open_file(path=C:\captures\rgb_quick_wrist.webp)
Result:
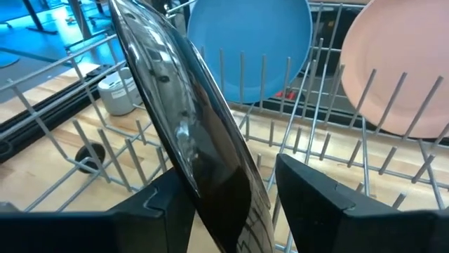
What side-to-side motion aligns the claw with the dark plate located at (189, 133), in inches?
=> Around 0.9 inches left.
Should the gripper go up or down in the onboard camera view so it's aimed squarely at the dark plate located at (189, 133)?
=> In the picture, up.
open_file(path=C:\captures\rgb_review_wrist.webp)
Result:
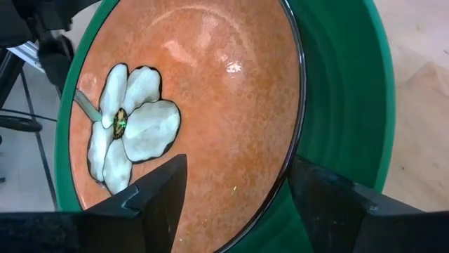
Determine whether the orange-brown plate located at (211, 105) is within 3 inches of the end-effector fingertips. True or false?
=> True.
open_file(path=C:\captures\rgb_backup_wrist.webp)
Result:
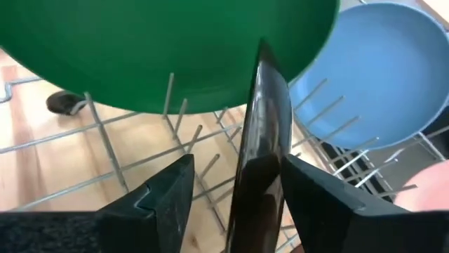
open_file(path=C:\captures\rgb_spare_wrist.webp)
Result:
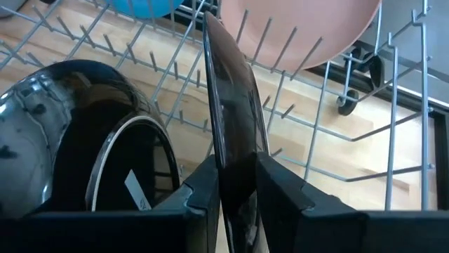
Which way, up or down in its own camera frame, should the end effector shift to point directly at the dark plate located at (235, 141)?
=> Direction: up.
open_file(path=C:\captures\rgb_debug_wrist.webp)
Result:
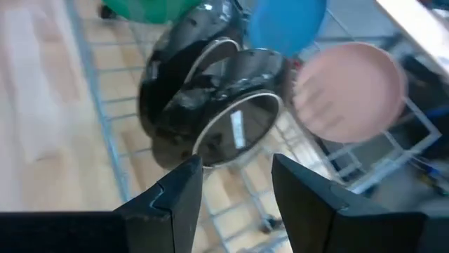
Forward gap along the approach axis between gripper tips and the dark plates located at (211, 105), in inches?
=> Around 5.1 inches to go.
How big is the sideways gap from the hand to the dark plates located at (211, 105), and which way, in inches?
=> About 0.9 inches left, I think.
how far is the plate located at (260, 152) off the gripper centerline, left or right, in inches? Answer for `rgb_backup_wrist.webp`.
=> Probably 0.2 inches right.
